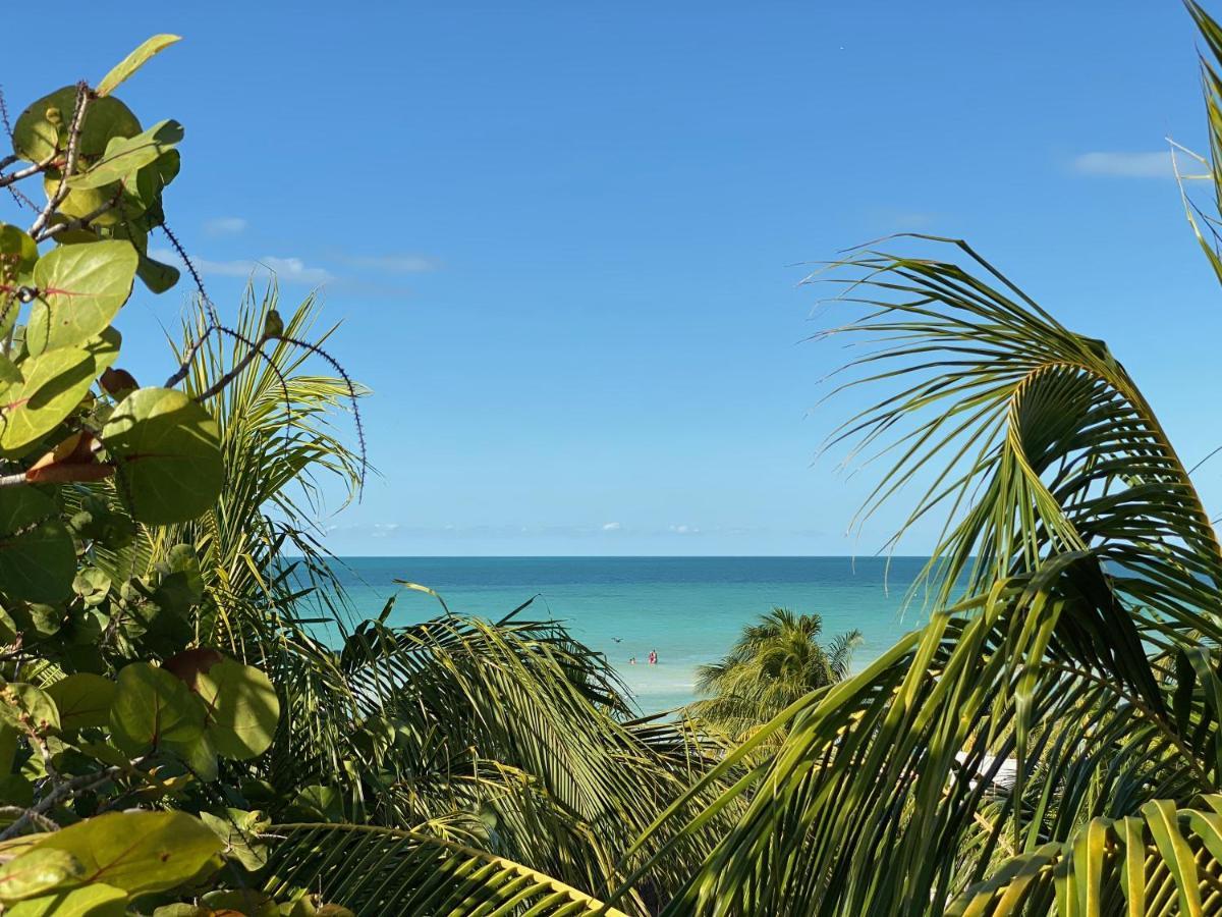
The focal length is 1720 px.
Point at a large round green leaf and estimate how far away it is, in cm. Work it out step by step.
Location: (139, 849)
Endpoints: (13, 861), (219, 851)
Size in the image = √((219 − 13)² + (861 − 851)²) = 206 px
Actual size ≈ 18.0 cm
Depth = focal length × actual size ÷ size in the image = 1720 × 18.0 ÷ 206 = 150.3 cm
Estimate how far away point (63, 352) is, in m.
1.532
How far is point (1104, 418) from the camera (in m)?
1.765
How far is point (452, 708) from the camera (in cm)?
192.4
